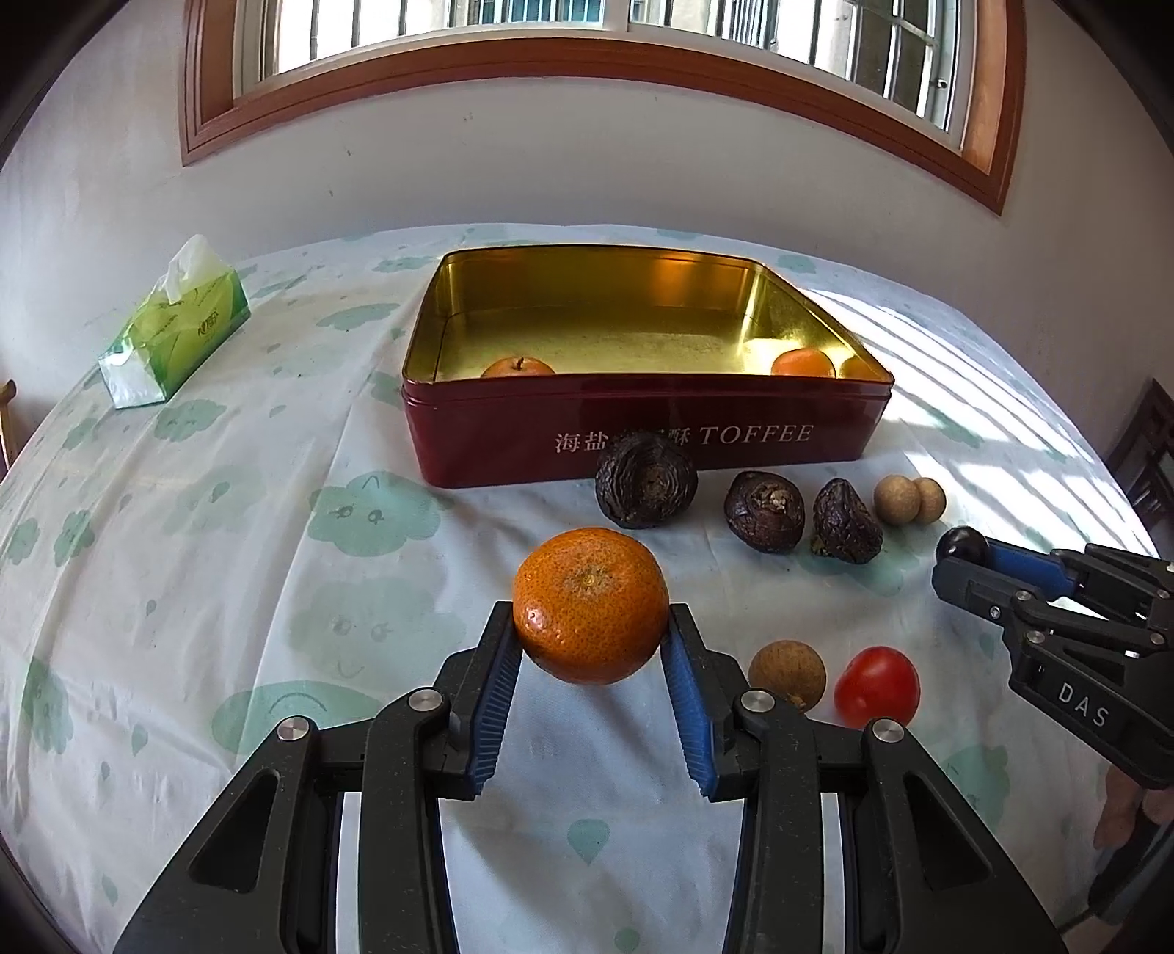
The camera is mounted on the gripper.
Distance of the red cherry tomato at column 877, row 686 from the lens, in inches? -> 4.3
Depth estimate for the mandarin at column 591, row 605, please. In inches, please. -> 4.0
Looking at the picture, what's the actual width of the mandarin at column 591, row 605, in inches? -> 1.5
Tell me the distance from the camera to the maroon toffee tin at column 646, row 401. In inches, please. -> 6.6
